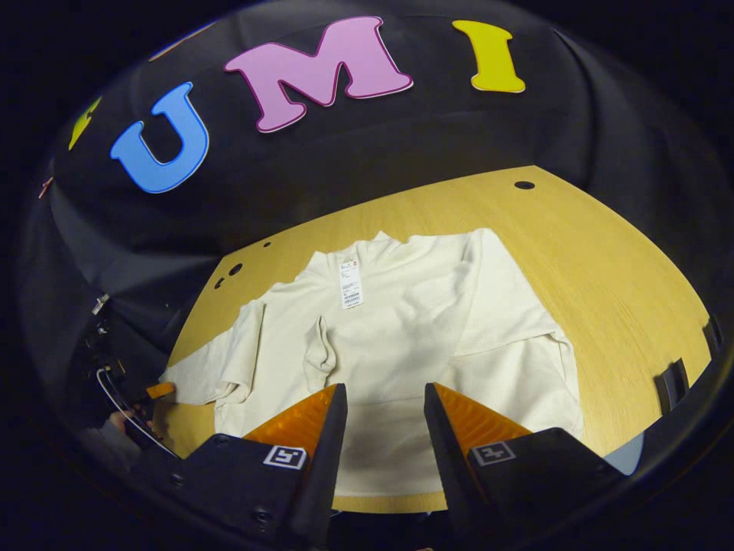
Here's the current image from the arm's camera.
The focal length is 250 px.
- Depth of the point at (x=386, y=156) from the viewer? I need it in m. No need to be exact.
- Roughly 0.56m.
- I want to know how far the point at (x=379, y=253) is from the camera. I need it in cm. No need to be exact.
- Roughly 47cm.
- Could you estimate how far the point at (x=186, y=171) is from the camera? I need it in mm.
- Roughly 445mm.
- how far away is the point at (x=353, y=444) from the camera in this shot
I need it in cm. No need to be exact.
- Roughly 21cm.
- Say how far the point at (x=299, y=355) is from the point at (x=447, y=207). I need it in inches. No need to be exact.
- Roughly 19in.
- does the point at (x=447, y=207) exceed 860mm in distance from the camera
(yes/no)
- No.
